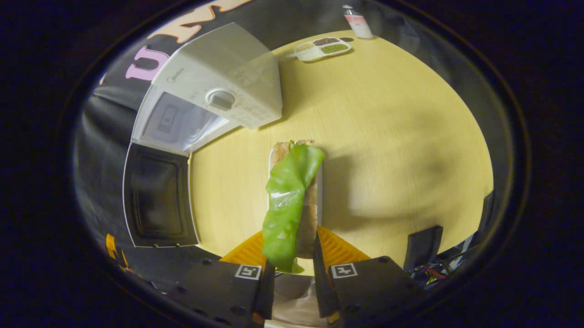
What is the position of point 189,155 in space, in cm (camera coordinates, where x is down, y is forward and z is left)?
(-5.5, 44.4, 38.0)

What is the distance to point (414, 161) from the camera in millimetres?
157

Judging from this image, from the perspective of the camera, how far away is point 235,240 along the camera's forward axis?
0.285 meters

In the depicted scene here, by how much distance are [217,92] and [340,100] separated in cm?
20.5

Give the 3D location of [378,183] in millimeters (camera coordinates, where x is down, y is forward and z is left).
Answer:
(25, 180, -122)

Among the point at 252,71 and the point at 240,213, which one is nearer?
the point at 252,71

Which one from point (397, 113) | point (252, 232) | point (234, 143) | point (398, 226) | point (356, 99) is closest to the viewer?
point (398, 226)

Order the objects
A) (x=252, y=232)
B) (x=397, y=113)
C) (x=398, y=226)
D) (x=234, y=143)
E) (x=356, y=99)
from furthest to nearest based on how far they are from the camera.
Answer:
1. (x=234, y=143)
2. (x=252, y=232)
3. (x=356, y=99)
4. (x=397, y=113)
5. (x=398, y=226)

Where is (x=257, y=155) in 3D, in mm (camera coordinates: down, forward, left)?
(-29, 293, 71)

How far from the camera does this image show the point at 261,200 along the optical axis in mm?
269

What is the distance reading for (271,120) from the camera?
0.872 ft

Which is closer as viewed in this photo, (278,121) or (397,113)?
(397,113)

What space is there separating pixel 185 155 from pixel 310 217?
511 mm

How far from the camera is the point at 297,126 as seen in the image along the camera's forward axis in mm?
260

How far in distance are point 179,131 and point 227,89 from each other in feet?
1.324

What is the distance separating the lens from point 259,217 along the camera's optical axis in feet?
0.864

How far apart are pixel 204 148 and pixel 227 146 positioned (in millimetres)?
136

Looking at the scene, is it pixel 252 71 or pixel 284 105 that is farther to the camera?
pixel 284 105

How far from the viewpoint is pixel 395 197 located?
163 millimetres

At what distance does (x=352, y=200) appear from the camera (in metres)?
0.193

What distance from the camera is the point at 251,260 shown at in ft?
0.253

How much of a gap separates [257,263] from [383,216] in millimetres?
178

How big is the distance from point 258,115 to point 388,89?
249mm
